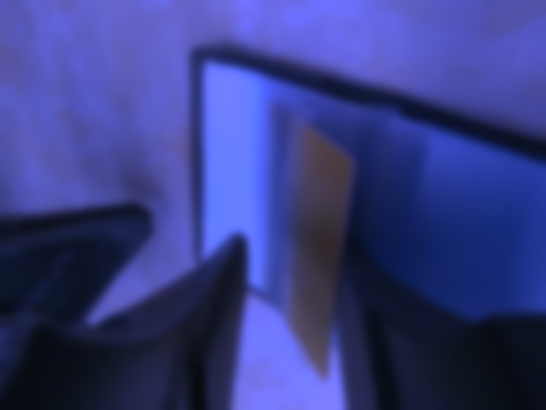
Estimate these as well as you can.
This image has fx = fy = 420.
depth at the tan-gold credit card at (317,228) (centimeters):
13
